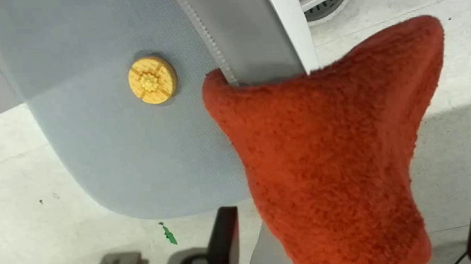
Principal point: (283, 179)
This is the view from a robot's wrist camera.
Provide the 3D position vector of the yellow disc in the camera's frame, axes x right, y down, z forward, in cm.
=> (-19.8, -15.7, 65.1)
